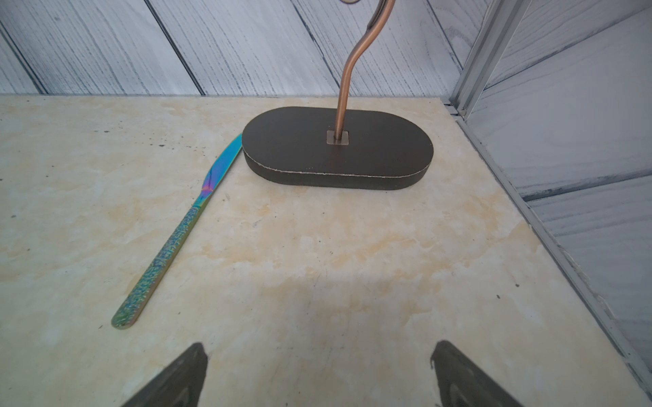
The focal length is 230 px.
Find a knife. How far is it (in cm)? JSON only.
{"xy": [169, 247], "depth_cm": 18.3}
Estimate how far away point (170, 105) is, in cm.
30.0
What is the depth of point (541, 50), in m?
0.291
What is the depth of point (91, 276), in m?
0.170
